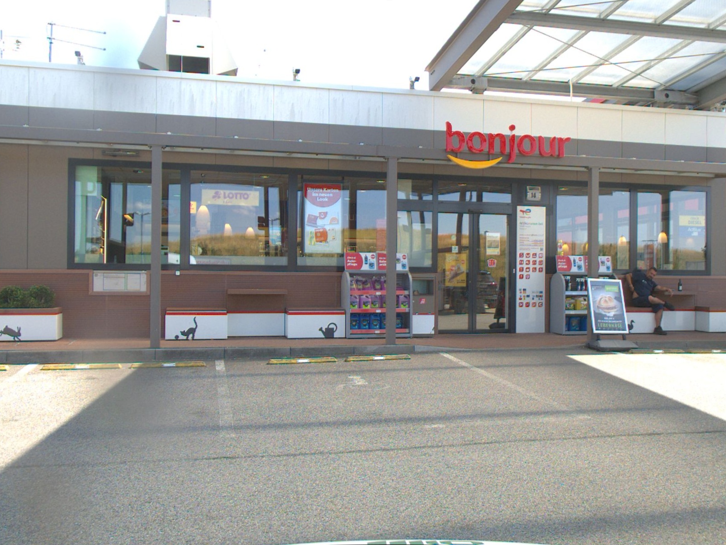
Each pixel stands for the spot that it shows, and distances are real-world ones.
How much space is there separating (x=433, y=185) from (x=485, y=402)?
9200 millimetres

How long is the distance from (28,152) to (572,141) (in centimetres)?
982

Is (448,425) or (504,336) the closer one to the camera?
(448,425)

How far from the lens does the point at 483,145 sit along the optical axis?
13.9m

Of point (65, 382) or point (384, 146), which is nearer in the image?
point (65, 382)

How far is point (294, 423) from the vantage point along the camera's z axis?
22.7 feet

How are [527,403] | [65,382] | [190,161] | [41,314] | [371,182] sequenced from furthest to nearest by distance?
[371,182], [190,161], [41,314], [65,382], [527,403]

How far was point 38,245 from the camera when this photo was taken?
481 inches

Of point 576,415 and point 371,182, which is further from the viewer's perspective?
point 371,182

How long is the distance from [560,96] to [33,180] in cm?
989

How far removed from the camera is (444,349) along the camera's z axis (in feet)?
39.1

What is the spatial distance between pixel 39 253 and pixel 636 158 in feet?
37.1

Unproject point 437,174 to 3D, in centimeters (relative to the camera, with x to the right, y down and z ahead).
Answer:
(141, -176, 1376)

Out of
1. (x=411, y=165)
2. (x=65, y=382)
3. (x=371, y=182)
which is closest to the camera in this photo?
(x=65, y=382)

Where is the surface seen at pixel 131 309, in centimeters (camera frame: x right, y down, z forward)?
(-390, 59, 1252)

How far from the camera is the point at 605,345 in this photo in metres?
12.0

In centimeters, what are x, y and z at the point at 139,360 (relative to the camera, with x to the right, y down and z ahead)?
(-327, 123, 1085)

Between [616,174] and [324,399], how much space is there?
9.11 metres

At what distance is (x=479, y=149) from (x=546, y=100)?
115 inches

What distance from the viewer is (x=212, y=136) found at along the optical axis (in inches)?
447

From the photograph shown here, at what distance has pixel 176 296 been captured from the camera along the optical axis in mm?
12657

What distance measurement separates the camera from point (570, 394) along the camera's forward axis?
328 inches

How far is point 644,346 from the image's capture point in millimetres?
12635
